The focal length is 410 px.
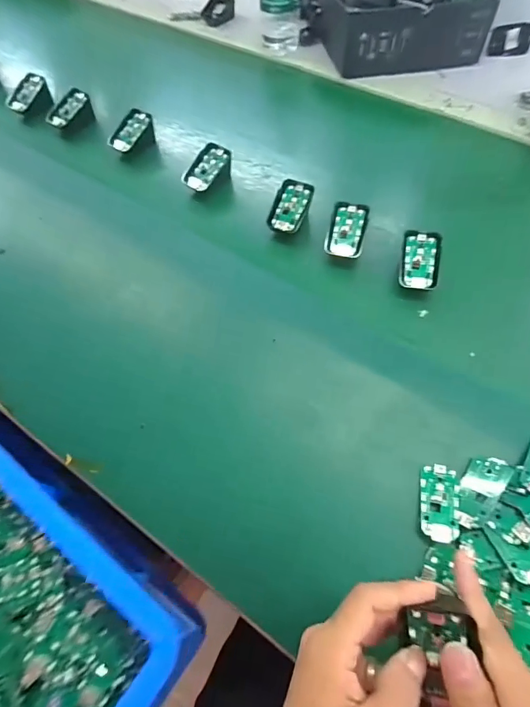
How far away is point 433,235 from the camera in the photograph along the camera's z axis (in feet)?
1.557

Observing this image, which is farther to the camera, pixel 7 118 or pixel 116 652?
pixel 7 118

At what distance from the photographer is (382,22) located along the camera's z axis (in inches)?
24.84

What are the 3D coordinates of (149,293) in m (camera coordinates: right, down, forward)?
(-0.140, -0.073, 0.501)

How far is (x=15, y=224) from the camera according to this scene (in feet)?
1.857

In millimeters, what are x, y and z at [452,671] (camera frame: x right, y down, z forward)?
(105, 177, 230)

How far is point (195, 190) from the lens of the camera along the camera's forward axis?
0.561 m

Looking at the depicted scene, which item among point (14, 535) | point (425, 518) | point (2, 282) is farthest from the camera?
point (2, 282)

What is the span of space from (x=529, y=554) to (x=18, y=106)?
0.892 meters

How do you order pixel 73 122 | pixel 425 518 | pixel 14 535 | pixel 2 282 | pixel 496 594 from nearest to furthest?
pixel 496 594 < pixel 425 518 < pixel 14 535 < pixel 2 282 < pixel 73 122

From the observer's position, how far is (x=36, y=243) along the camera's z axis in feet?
1.816

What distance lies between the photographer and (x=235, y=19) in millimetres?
832

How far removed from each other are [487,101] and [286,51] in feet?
1.169

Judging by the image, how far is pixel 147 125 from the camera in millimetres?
613

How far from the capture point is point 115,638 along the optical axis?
0.382m

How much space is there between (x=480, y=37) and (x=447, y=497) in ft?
2.390

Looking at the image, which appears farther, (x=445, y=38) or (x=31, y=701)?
(x=445, y=38)

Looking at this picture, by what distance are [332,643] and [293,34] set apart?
0.870 metres

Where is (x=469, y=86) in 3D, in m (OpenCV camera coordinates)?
(0.328, -0.428, 0.662)

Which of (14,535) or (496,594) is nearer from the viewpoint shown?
(496,594)

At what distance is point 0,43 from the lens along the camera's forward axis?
1487 mm

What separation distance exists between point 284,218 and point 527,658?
1.554ft

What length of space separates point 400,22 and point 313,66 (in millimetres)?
157
